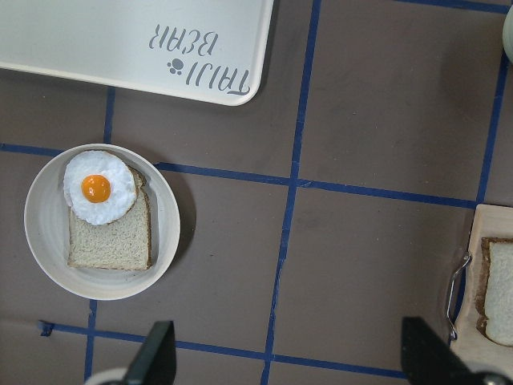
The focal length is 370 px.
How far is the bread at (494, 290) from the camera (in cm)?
47.3
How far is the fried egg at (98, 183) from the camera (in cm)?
46.0
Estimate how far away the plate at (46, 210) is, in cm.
47.7
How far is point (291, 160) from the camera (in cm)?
47.7
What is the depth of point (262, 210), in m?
0.486
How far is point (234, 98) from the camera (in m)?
0.468
